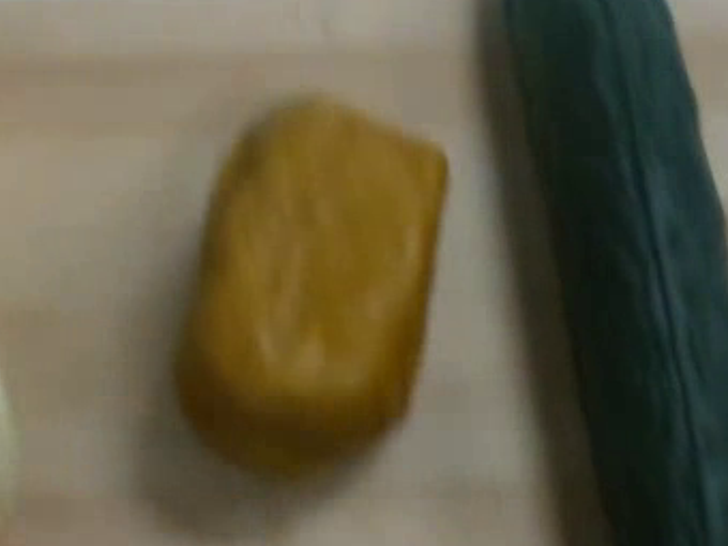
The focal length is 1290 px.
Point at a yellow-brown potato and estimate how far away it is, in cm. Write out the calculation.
Location: (330, 294)
Endpoints: (275, 474), (351, 110)
Size in pixels = √((351 − 275)² + (474 − 110)²) = 372 px
True size ≈ 9.1 cm
Distance = focal length × true size ÷ size in pixels = 1290 × 9.1 ÷ 372 = 31.6 cm
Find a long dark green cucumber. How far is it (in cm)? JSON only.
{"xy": [611, 105], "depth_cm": 30.9}
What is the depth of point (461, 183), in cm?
33.9
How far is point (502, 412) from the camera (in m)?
0.32
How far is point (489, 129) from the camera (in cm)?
34.3
